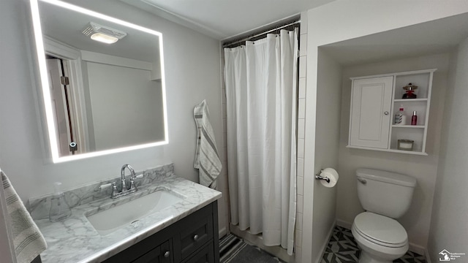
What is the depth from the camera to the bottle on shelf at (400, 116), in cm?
177.7
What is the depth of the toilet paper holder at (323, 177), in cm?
158.1
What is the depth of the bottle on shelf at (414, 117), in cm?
170.9
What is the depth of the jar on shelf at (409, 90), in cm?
171.9
